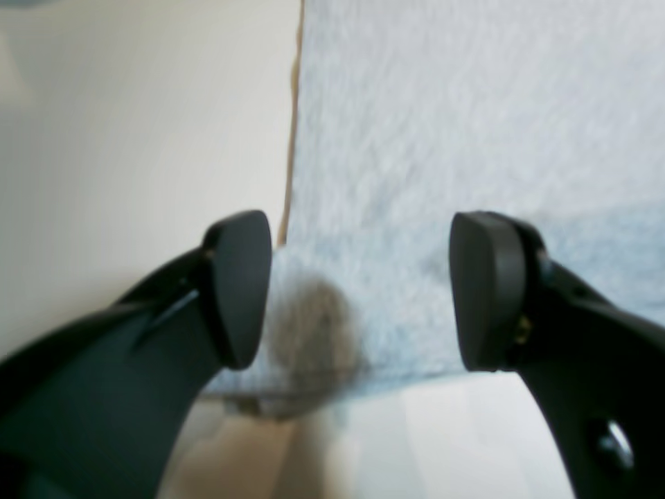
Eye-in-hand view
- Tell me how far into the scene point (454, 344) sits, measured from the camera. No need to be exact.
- 6 inches
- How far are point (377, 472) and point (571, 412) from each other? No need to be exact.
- 4 inches
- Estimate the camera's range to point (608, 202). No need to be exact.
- 7 inches
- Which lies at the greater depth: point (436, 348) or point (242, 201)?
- point (242, 201)
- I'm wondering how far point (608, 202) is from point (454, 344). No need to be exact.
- 5 inches
